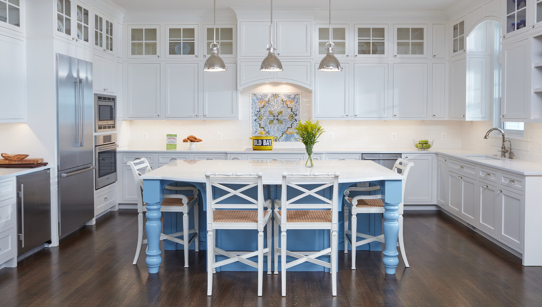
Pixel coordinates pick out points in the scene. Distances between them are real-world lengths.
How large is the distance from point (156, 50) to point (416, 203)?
173 inches

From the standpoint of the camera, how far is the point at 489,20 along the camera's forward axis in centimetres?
539

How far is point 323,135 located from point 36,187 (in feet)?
13.5

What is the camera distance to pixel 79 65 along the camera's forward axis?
4984 millimetres

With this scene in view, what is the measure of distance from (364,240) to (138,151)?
3686 mm

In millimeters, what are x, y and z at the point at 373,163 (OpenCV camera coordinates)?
(1077, 106, 4609)

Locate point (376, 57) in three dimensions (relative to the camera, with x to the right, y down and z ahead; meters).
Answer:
(1.55, -1.40, 6.43)

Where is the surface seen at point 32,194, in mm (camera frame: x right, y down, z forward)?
(-2264, 387, 4172)

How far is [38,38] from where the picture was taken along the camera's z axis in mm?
4512

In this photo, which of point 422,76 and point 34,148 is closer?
point 34,148

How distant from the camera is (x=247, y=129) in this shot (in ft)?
22.5

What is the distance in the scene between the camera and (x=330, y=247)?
344 centimetres

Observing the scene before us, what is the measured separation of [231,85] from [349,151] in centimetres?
196

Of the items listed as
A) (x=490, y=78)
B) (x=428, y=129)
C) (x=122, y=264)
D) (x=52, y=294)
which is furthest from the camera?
(x=428, y=129)

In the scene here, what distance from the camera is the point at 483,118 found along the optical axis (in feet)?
19.1

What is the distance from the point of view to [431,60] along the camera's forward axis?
6449 mm

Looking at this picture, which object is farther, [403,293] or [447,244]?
[447,244]

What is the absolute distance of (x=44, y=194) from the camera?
14.3ft

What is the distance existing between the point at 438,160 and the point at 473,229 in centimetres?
128

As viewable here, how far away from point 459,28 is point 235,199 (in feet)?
14.1

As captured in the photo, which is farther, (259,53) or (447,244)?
(259,53)

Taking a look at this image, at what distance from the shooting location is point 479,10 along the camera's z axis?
18.2 ft

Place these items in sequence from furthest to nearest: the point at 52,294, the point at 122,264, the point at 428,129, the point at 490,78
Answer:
the point at 428,129 > the point at 490,78 > the point at 122,264 > the point at 52,294
